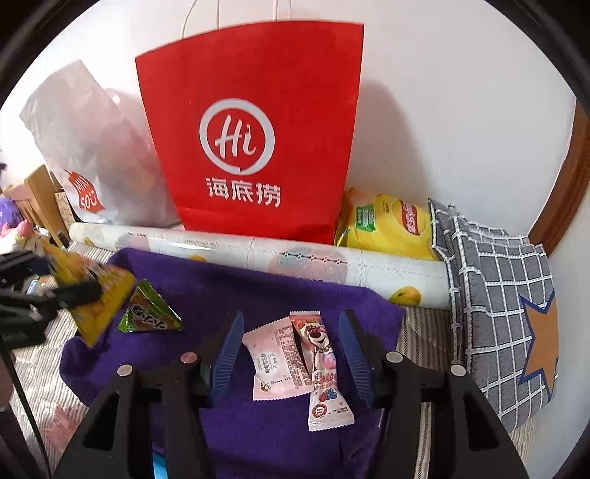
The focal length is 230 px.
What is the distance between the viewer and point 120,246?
26.3cm

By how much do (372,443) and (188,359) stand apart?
6.21 inches

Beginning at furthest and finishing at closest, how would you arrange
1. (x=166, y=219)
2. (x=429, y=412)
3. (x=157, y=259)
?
(x=166, y=219) > (x=157, y=259) > (x=429, y=412)

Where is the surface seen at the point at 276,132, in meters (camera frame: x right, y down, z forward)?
(-0.013, -0.111, 0.184)

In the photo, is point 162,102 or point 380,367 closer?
point 380,367

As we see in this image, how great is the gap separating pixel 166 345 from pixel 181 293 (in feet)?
0.224

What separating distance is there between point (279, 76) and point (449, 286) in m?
0.282

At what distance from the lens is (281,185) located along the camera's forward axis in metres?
0.228

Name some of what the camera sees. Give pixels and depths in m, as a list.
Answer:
- pale pink packet (277,363): 0.186 m
- bear-printed packet (321,365): 0.186 m

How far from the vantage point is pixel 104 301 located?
128 mm

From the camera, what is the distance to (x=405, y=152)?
27.3cm

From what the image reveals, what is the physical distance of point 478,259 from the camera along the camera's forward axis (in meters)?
0.194

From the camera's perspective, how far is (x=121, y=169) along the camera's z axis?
0.234 m

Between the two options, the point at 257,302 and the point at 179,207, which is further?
the point at 179,207

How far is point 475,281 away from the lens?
0.586 ft

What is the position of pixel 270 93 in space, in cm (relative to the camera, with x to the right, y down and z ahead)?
(-1.7, -13.6, 15.5)

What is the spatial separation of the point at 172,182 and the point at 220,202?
7.4 centimetres

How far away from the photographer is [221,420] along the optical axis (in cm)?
16.3
